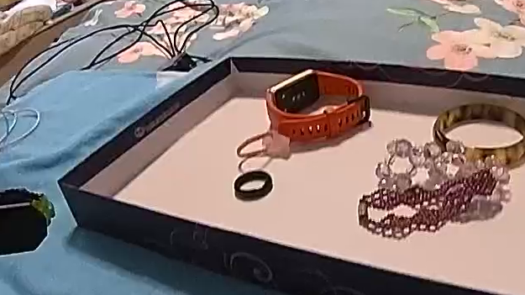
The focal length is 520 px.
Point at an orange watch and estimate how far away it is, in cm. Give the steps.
Pixel: (293, 94)
Edges: (267, 105), (369, 105)
Size in the image = 369 - 267 = 102 px
Real size ~ 6.9 cm
Depth = focal length * real size / size in the image = 520 * 6.9 / 102 = 35.2 cm
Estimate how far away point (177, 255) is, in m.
0.26
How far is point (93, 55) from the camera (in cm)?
88.8
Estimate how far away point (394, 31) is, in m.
0.59
